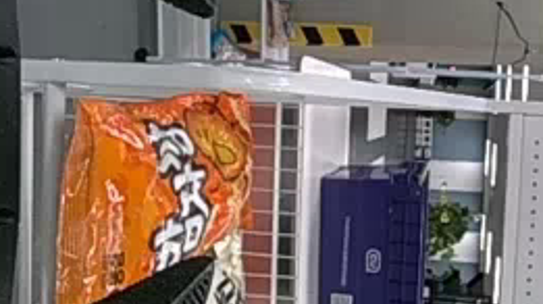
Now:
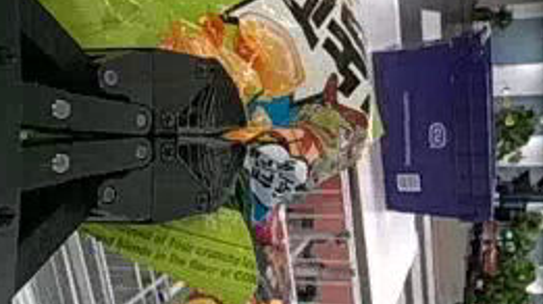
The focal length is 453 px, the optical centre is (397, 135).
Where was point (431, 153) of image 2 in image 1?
[366, 276]
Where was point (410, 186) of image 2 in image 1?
out of view
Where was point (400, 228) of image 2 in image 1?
out of view
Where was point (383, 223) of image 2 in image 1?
out of view
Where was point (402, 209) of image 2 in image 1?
out of view
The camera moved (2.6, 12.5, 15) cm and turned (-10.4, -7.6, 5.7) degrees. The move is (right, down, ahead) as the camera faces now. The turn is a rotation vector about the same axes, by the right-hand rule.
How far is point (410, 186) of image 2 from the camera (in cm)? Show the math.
Same point in image 1: out of view, so can't triangulate
Depth by eye ≈ 136.2 cm
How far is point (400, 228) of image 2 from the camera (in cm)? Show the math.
Same point in image 1: out of view, so can't triangulate
Depth by eye ≈ 155.1 cm
